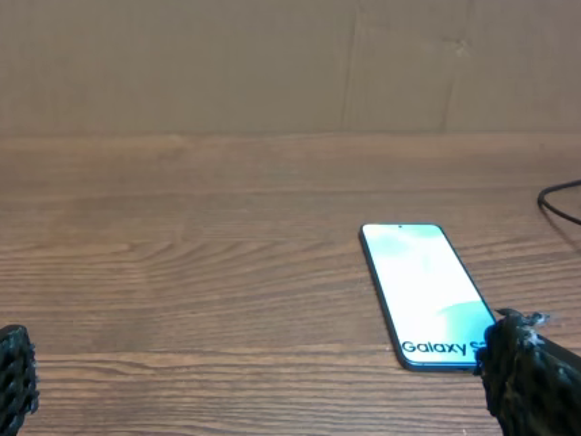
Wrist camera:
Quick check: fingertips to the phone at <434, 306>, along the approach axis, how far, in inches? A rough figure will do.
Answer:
Roughly 7 in.
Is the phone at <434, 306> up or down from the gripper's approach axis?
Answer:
Down.
